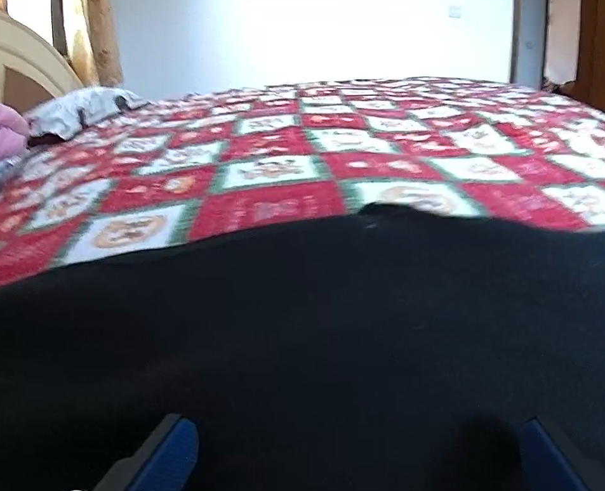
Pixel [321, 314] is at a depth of 0.136 m.
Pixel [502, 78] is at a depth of 2.289 m.
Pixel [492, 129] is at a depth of 0.512 m.
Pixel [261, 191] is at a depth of 0.284 m.
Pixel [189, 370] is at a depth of 0.119 m.
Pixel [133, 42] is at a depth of 1.984 m.
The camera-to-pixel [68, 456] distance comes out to 0.091 m.
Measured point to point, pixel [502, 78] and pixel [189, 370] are 2.866 m apart.
